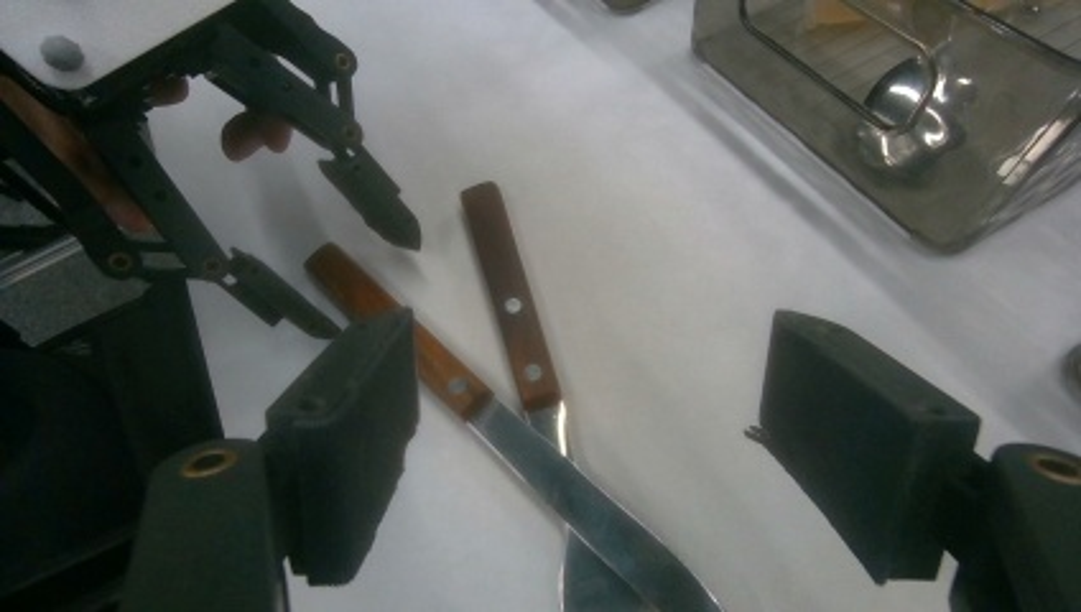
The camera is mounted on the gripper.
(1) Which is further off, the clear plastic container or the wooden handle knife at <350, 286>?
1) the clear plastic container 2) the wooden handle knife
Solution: 2
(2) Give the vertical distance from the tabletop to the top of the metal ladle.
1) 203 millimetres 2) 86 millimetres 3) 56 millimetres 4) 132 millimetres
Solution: 3
